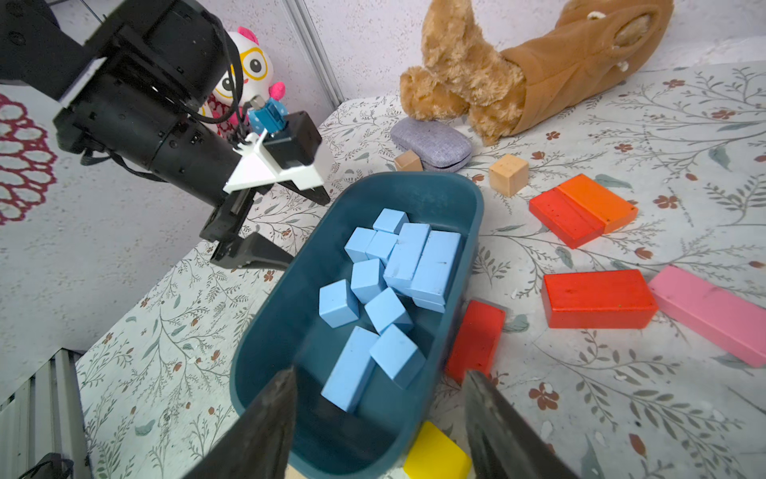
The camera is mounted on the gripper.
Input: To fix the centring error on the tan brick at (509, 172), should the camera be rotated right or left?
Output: Right.
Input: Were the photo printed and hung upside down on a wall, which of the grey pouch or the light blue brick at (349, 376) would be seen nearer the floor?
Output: The grey pouch.
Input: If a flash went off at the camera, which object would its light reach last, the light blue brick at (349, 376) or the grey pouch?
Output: The grey pouch.
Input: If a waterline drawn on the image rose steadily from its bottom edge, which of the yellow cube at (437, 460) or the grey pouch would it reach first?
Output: The yellow cube.
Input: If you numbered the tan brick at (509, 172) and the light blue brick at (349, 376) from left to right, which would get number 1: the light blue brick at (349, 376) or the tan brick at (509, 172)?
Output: The light blue brick.
